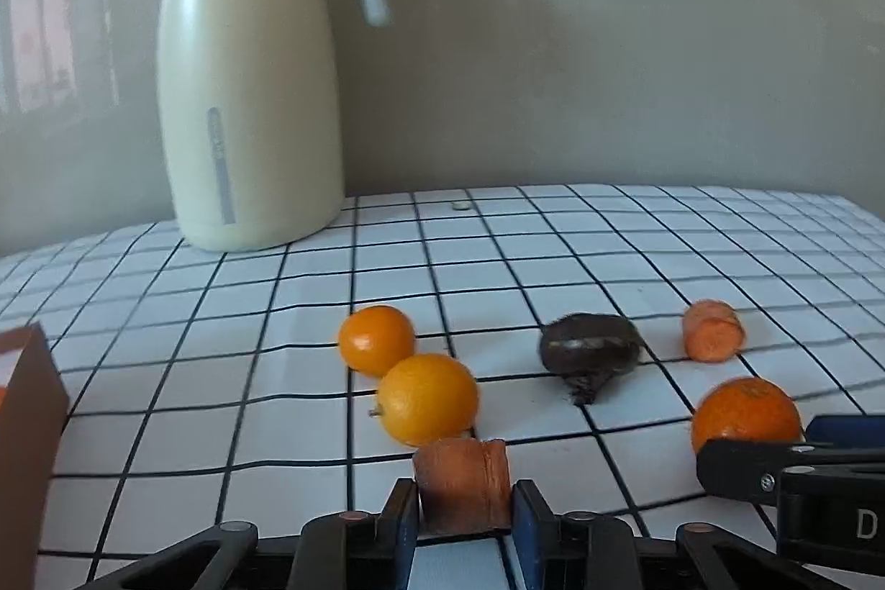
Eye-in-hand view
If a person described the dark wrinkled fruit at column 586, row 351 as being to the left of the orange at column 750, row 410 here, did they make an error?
No
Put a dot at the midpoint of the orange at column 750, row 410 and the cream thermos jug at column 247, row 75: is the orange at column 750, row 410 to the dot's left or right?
Right
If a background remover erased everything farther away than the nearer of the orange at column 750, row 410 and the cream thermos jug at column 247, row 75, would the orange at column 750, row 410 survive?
Yes
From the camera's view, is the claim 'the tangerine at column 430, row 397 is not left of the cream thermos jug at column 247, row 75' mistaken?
No
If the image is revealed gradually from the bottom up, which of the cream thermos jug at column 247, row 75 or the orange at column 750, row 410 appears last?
The cream thermos jug
